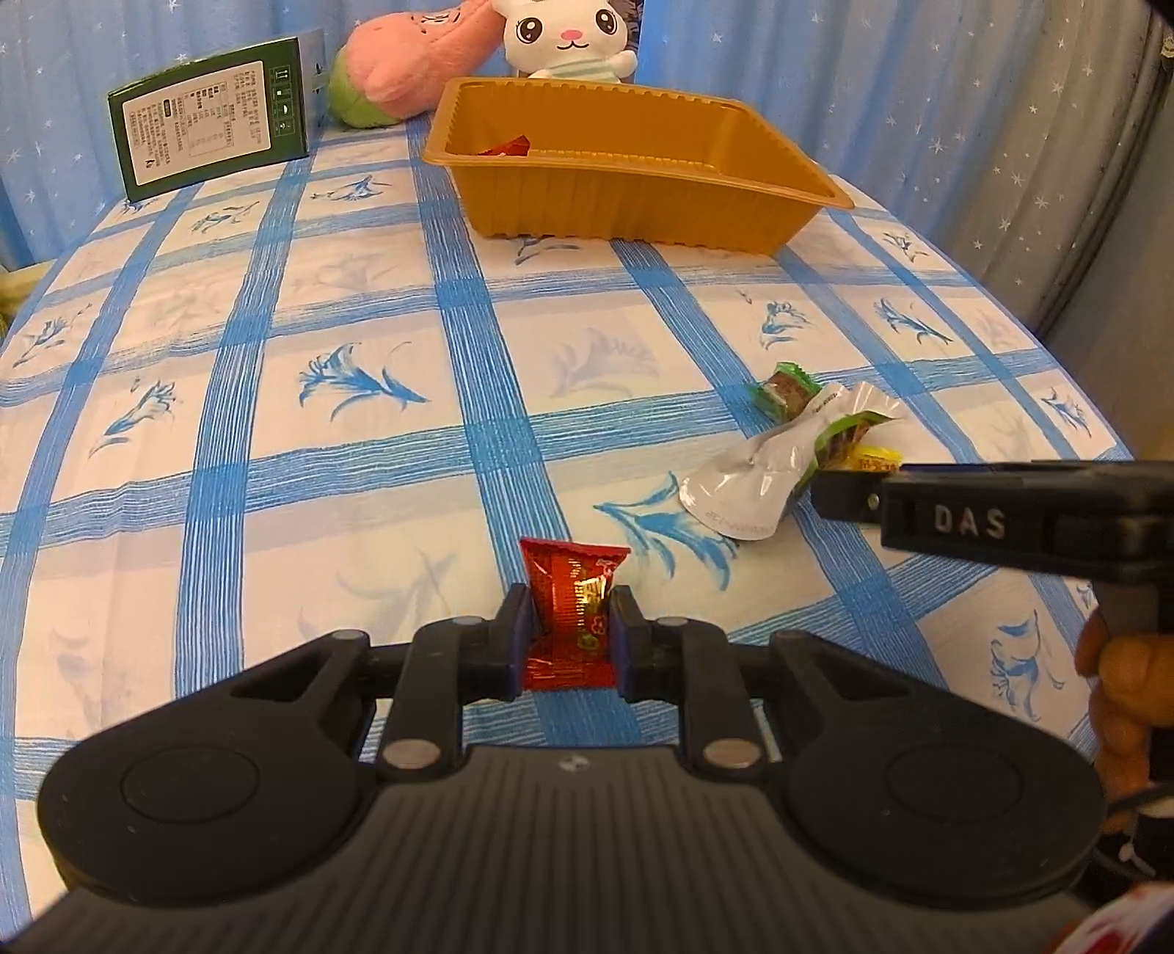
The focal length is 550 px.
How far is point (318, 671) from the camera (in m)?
0.083
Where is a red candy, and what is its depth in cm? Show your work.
Pixel: (571, 615)
Edges: (560, 689), (574, 543)
Apparent size = √((574 − 560)² + (689 − 543)²) = 147 px
Actual size ≈ 4.2 cm
Distance = focal length × actual size ÷ apparent size = 550 × 4.2 ÷ 147 = 15.7 cm
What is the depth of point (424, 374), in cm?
23.8
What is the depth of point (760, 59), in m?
0.641
